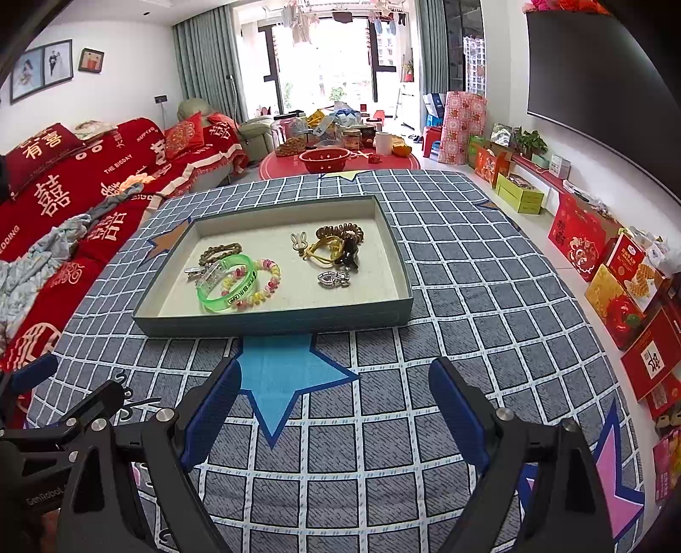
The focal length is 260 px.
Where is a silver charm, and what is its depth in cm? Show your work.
Pixel: (330, 279)
Opposite edges: (318, 279), (349, 279)
Span in pixels = 349 - 318 = 31 px
Real span ≈ 3.4 cm
Distance = focal length × real span / span in pixels = 260 × 3.4 / 31 = 28.5 cm
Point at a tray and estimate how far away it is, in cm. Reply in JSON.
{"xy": [386, 283], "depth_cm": 27.7}
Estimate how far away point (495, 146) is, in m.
1.77
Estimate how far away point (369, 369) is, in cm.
20.5
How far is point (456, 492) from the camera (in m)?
0.12
